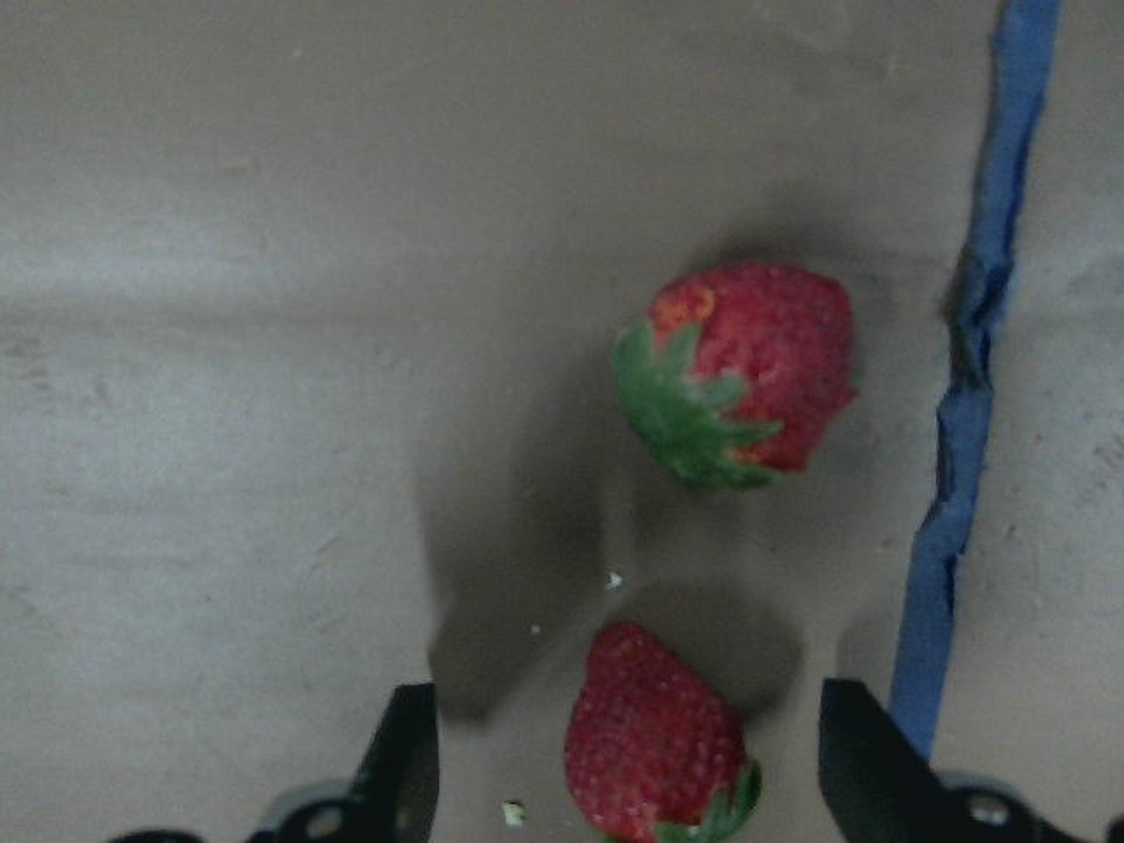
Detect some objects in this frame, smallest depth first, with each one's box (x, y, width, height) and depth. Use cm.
1. red strawberry: [613, 263, 241, 223], 10.5 cm
2. blue tape strip: [890, 0, 169, 757], 11.9 cm
3. red strawberry: [566, 622, 194, 221], 12.8 cm

